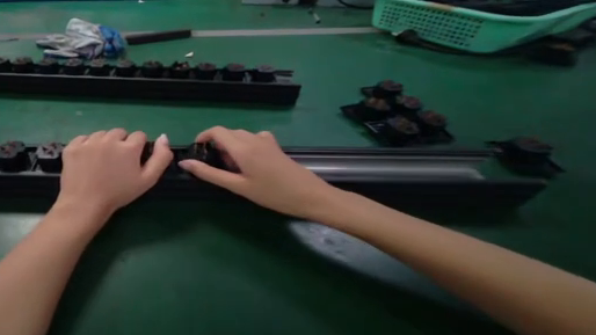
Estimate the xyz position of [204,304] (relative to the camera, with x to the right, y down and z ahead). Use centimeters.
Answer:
(-6.9, 13.7, 29.8)

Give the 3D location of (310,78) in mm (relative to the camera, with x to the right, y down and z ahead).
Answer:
(26, -201, 671)

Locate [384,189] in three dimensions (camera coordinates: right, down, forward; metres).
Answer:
(0.078, 0.026, 0.455)

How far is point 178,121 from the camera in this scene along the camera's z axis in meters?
0.49

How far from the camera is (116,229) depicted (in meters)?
0.32

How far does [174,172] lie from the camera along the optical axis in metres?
0.35

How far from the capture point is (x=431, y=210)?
0.48m

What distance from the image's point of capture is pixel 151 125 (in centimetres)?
47.5

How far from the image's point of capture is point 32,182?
303 mm

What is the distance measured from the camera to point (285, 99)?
575 mm

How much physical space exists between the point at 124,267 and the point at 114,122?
0.884 feet

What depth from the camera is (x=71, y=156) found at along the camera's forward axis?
290 mm

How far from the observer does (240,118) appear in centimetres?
53.7
